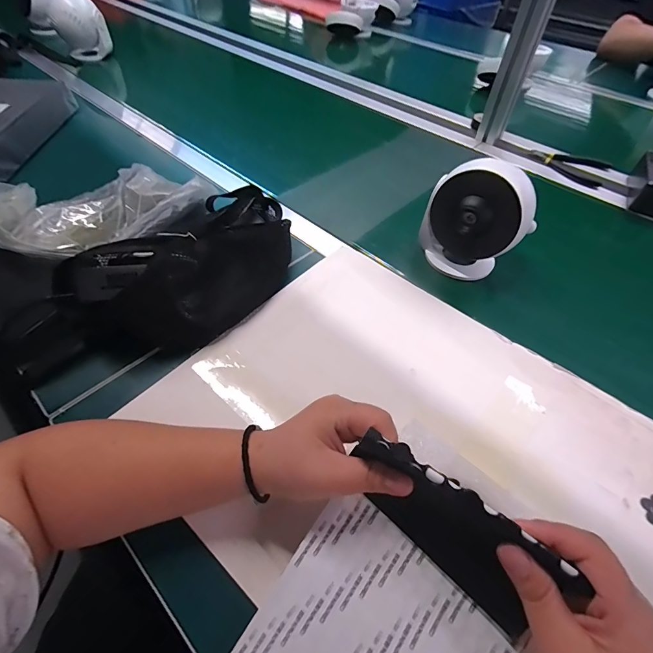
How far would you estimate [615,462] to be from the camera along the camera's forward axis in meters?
0.327

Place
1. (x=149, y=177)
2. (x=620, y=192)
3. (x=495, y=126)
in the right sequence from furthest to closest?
(x=495, y=126)
(x=620, y=192)
(x=149, y=177)

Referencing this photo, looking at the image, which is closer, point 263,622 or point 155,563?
point 263,622

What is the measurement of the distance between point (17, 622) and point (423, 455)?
28.5 centimetres

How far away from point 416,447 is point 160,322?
0.931 feet

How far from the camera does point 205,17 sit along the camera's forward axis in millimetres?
1535

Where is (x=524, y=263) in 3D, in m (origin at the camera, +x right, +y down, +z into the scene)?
(0.388, -0.124, 0.710)

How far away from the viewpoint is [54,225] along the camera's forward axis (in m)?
0.452

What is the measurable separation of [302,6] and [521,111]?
1.099 metres

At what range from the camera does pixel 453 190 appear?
0.428 m

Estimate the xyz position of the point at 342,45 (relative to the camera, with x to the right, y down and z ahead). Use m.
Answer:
(0.051, -0.903, 1.160)

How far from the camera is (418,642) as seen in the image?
0.707ft

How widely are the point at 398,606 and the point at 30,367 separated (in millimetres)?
393

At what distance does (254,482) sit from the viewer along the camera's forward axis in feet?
0.796

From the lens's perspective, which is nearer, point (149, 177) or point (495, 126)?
point (149, 177)

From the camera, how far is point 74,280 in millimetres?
354

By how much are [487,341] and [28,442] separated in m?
0.428

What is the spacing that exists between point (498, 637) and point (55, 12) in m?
1.331

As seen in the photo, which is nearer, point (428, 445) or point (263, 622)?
point (263, 622)

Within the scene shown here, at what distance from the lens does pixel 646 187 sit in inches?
22.47

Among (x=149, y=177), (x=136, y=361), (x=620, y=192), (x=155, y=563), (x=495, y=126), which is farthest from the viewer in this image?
(x=495, y=126)

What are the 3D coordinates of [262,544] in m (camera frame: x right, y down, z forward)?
(-0.049, 0.167, 0.277)

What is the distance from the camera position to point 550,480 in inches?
12.36
